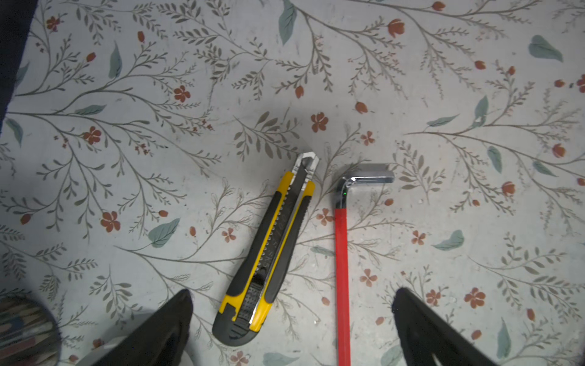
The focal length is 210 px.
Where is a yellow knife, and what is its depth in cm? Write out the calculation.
Location: (272, 250)
Endpoints: (253, 240), (291, 259)
Size in pixels = √((291 − 253)² + (259 − 240)²) = 42 px
Physical size ≈ 3.5 cm
Distance from the camera = focal length × physical size ÷ size in pixels = 210 × 3.5 ÷ 42 = 17.5 cm
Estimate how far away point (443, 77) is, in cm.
18.3
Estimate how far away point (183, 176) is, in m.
0.187
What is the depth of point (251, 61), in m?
0.188
